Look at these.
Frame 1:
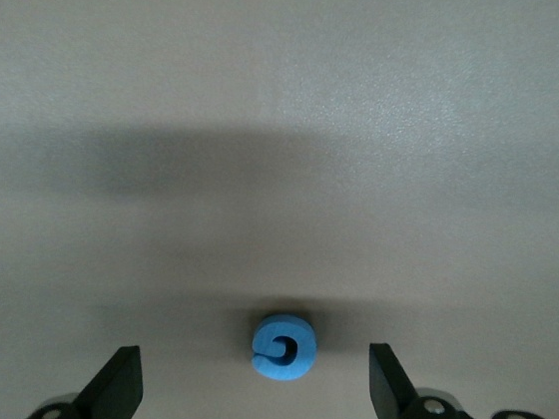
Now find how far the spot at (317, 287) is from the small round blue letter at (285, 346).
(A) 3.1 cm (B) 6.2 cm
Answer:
A
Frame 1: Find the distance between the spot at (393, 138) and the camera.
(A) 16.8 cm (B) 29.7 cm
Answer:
A
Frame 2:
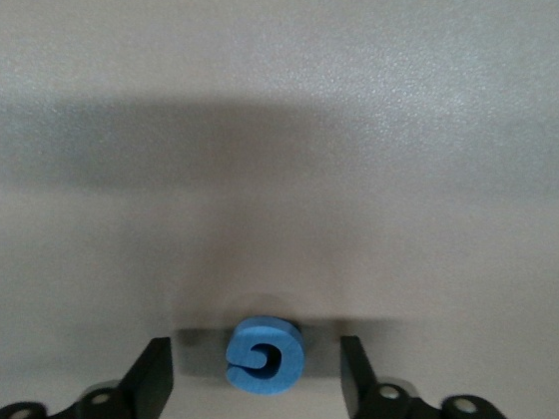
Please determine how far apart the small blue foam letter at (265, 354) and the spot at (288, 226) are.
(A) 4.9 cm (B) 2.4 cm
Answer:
A
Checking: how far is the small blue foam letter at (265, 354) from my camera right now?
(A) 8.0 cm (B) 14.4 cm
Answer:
B
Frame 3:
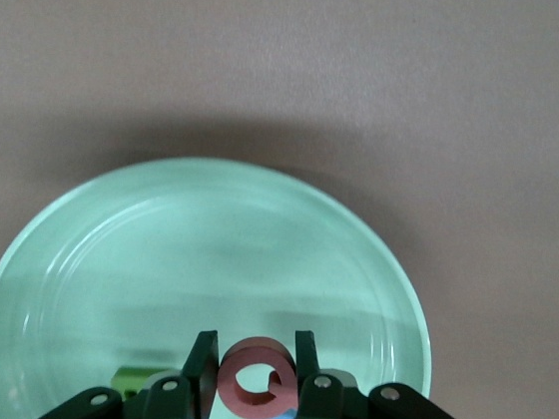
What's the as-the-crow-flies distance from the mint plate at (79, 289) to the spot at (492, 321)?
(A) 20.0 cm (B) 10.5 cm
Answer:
A
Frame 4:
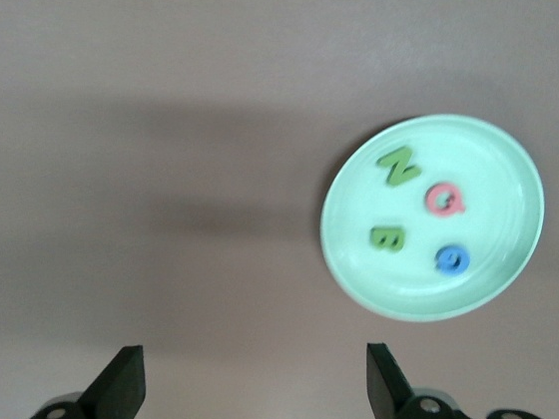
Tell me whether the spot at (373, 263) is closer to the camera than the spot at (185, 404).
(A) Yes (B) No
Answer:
A
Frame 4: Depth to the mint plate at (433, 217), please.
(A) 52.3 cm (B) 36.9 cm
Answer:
B
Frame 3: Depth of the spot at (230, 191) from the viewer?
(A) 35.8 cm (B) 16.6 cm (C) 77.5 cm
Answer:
B
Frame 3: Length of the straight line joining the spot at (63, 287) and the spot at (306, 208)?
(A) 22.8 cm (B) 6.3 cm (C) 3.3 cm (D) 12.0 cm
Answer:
D
